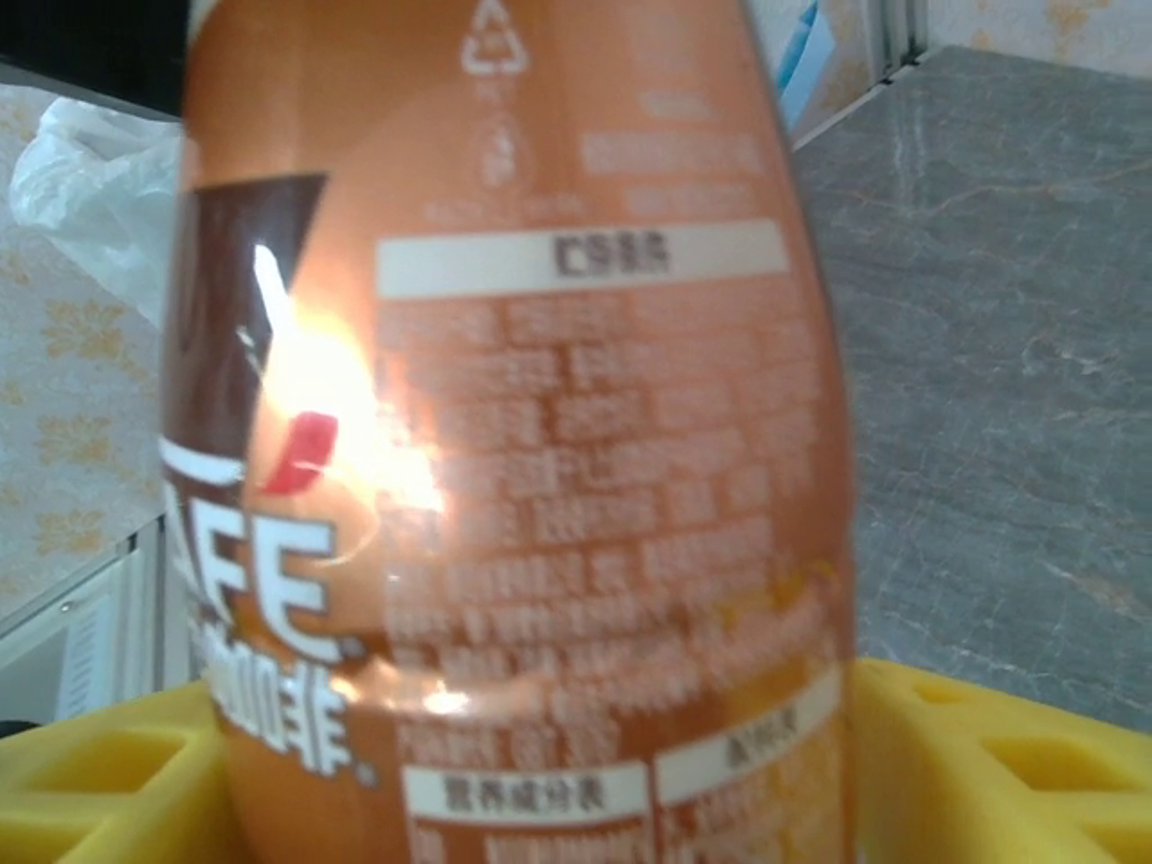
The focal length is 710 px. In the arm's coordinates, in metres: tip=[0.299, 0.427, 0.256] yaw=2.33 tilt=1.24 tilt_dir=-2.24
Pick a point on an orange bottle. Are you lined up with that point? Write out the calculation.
Orange bottle: pixel (506, 454)
Spot straight below the gripper: (586, 690)
Gap right in the image: about 0.014 m, ignoring height (the point only appears left of the landing spot because of the viewpoint)
Gap up in the image: about -0.002 m
Image right, in the arm's axes = (cos(yaw), sin(yaw)) = (cos(2.33), sin(2.33)) = (-0.688, 0.725)
Image up, in the arm's axes = (-sin(yaw), cos(yaw)) = (-0.725, -0.688)
Move = gap right * image right + gap up * image up = 0.014 * (-0.688, 0.725) + (-0.002) * (-0.725, -0.688) = (-0.008, 0.012) m
Target = tip + move = (0.299, 0.427) + (-0.008, 0.012) = (0.291, 0.439) m
Distance to move = sqrt((-0.008)^2 + 0.012^2) = 0.014 m
Lined up (within 0.02 m)? 0.014 < 0.02, so yes
